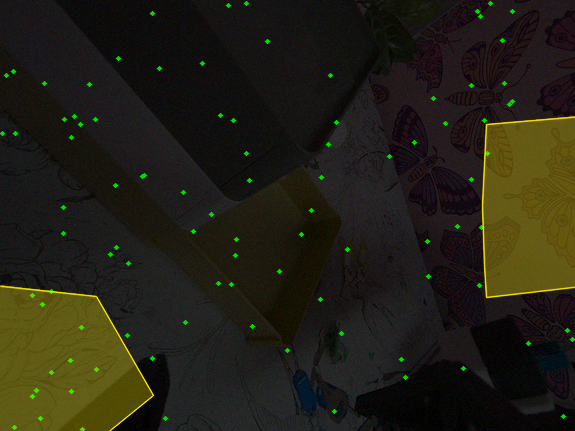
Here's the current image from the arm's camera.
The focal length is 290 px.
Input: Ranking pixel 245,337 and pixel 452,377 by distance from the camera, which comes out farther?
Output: Pixel 245,337 is further away.
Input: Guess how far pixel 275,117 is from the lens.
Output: Around 13.7 centimeters.
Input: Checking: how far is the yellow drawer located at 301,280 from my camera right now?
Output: 38.4 centimeters, roughly.
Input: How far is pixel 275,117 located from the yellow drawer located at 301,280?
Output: approx 27.7 centimeters
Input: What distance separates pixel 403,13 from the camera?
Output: It's roughly 24.3 centimeters from the lens.
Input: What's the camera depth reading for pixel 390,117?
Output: The depth is 79.9 centimeters.
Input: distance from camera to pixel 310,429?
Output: I'd estimate 35.7 centimeters.
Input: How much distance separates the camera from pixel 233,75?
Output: Somewhere near 13.3 centimeters.
